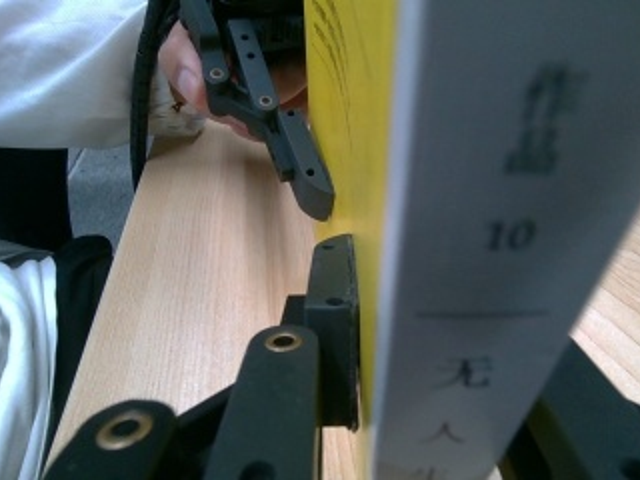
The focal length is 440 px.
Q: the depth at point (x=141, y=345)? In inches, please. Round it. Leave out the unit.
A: 8
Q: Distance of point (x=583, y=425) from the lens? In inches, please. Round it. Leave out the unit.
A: 2
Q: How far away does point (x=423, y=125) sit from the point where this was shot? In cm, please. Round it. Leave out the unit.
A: 4
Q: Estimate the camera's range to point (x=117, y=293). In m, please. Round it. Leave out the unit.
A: 0.23
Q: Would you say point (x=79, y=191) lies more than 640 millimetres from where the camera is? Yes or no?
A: yes
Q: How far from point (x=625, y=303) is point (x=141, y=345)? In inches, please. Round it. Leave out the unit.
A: 9
